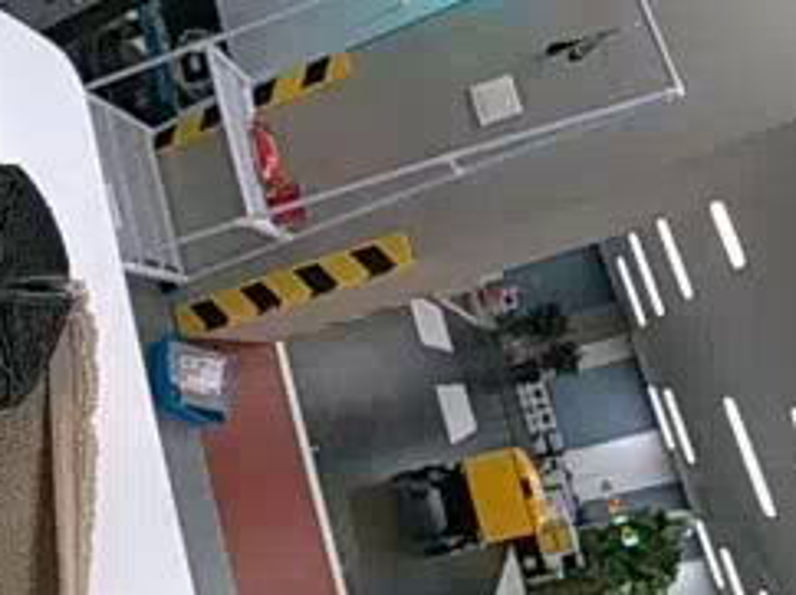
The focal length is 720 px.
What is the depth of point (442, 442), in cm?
619.7
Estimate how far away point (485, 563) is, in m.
6.201
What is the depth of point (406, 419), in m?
5.139
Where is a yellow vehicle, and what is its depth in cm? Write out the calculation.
Position in the image: (472, 504)
Opposite edges: (481, 455), (481, 544)
Span in the image = 544 - 455 = 89 px
Real span ≈ 56.3 cm
Distance = focal length * real span / span in the image = 720 * 56.3 / 89 = 455.5 cm
